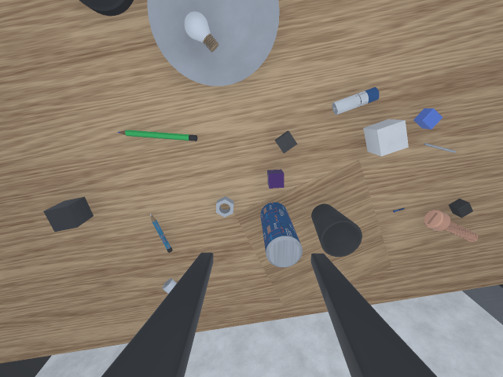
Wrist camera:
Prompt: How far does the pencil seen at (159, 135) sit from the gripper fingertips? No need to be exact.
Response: About 33cm

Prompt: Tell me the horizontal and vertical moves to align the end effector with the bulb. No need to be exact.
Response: Left 8cm; up 18cm

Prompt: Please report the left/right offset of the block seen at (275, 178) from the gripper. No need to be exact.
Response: Right 3cm

